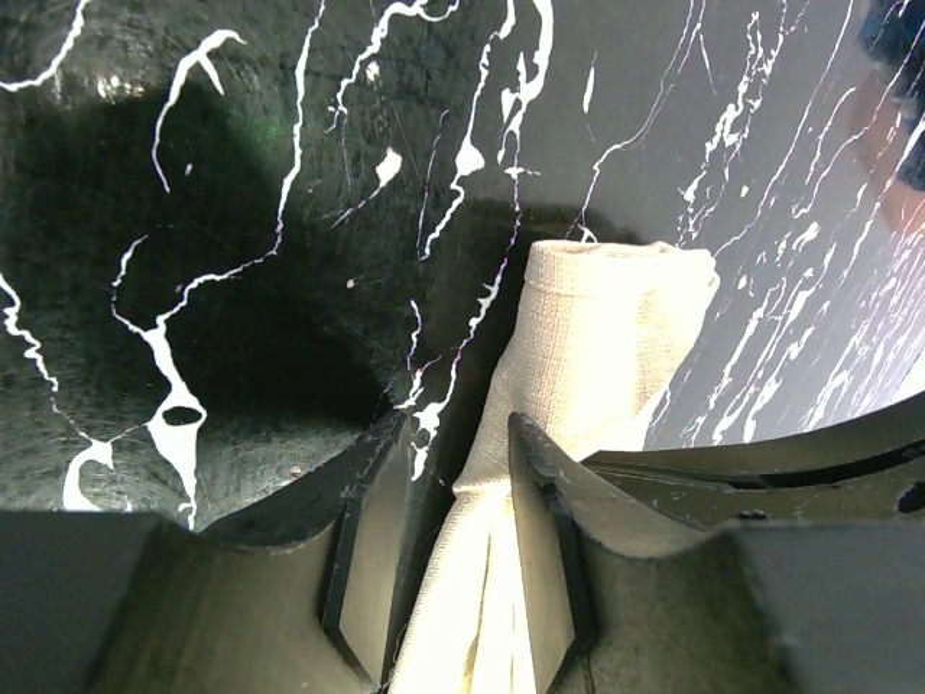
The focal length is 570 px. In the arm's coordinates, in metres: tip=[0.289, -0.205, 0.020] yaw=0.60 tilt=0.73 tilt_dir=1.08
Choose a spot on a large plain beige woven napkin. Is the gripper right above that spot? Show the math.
Large plain beige woven napkin: at (612, 311)
Where the gripper would land: (431, 403)
Gap right in the image ≈ 0.035 m
Gap up in the image ≈ 0.030 m
Image right, in the arm's axes = (cos(yaw), sin(yaw)) = (cos(0.60), sin(0.60)) = (0.825, 0.565)
Image up, in the arm's axes = (-sin(yaw), cos(yaw)) = (-0.565, 0.825)
Move = gap right × image right + gap up × image up = 0.035 × (0.825, 0.565) + 0.030 × (-0.565, 0.825) = (0.012, 0.045) m
Goal = tip + move = (0.289, -0.205) + (0.012, 0.045) = (0.301, -0.160) m
Length of the move = √(0.012² + 0.045²) = 0.047 m
Lined up (within 0.02 m)? 0.047 ≥ 0.02, so no
